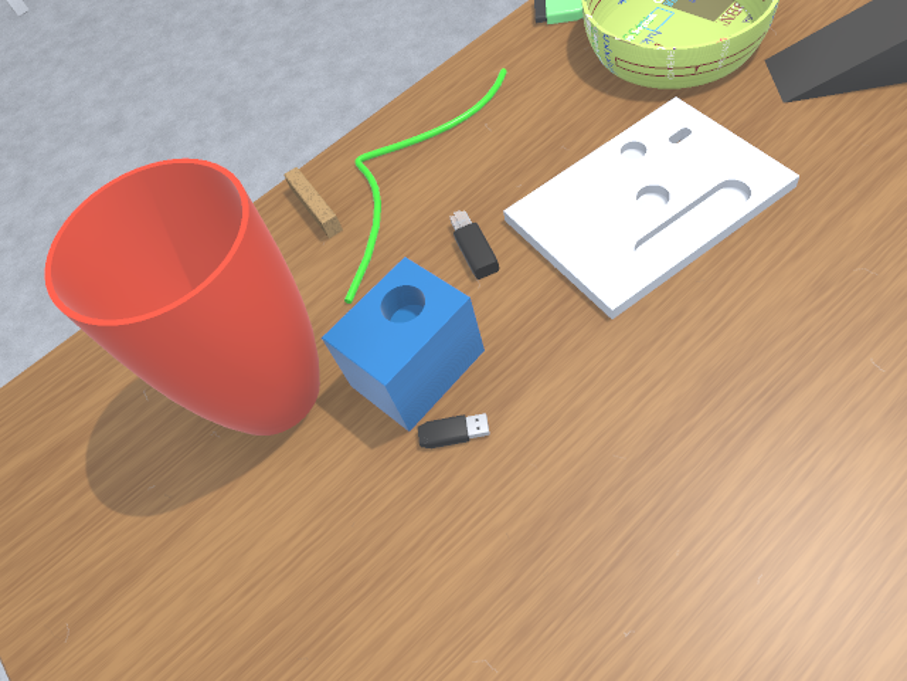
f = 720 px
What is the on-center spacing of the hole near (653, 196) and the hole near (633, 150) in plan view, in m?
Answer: 0.045
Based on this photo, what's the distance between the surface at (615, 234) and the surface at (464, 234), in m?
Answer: 0.099
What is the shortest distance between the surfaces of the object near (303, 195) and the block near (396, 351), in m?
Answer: 0.099
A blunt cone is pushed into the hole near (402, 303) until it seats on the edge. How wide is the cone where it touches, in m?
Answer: 0.026
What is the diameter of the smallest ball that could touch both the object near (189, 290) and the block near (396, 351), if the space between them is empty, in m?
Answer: 0.007
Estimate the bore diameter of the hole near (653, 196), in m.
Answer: 0.021
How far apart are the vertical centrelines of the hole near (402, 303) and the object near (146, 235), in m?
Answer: 0.098
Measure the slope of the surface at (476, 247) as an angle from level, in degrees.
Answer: 0
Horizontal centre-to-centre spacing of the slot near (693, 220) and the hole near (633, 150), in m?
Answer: 0.074
